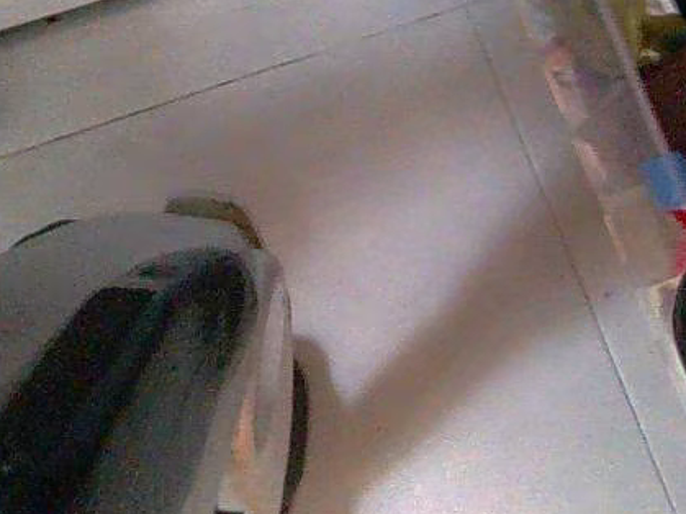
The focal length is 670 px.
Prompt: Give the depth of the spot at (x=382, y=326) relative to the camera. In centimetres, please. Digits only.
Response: 57.6

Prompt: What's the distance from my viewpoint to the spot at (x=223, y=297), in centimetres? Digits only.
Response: 9.4

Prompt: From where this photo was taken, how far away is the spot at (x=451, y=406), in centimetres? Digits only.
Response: 56.6

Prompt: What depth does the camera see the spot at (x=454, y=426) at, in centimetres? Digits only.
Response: 56.4

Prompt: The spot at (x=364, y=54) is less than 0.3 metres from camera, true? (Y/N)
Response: N

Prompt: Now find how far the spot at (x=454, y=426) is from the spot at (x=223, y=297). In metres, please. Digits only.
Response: 0.503

